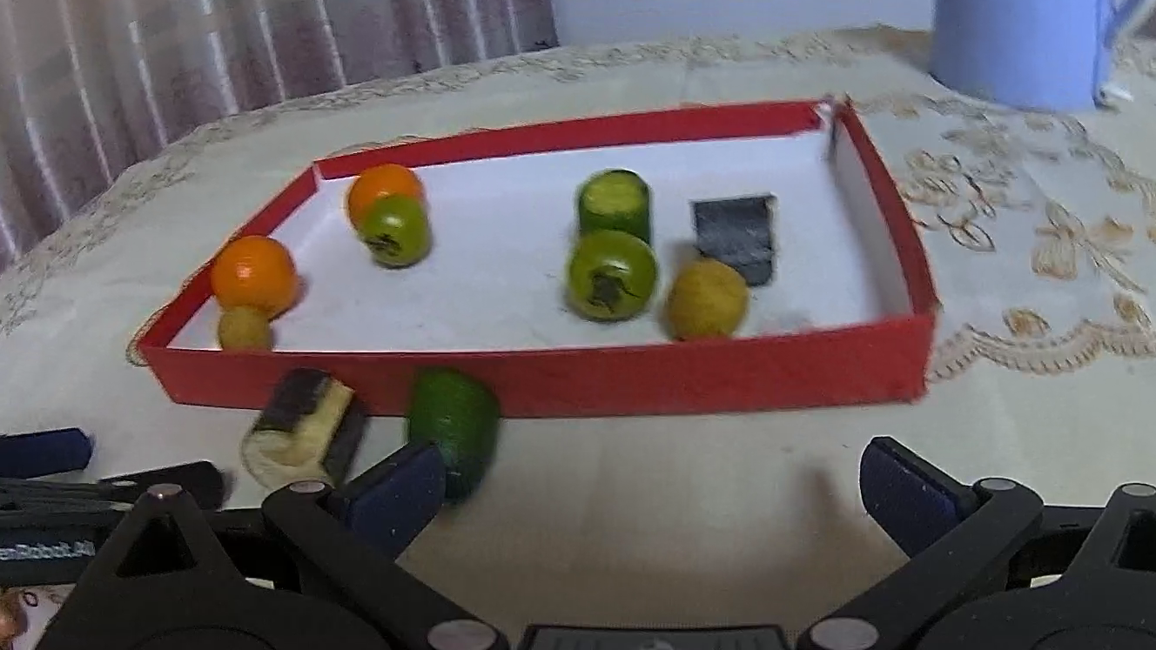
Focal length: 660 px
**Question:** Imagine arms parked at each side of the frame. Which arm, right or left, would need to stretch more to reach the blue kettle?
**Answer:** left

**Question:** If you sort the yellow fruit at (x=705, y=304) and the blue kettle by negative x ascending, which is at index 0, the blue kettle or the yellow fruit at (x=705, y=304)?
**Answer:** the blue kettle

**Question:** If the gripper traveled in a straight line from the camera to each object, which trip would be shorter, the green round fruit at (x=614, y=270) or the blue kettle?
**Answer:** the green round fruit

